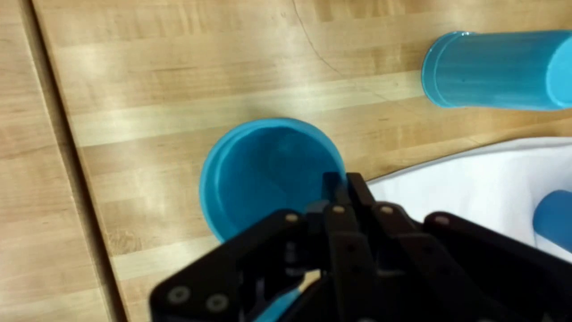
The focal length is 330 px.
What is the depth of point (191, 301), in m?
0.080
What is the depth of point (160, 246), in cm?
30.8
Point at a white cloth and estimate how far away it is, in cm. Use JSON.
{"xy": [487, 184], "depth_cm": 37.7}
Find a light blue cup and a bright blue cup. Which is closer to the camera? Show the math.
Light blue cup: at (505, 70), depth ≈ 24.8 cm
Bright blue cup: at (553, 213), depth ≈ 39.2 cm
Compare the depths: 24.8 < 39.2
Answer: light blue cup
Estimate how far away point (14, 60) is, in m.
0.247
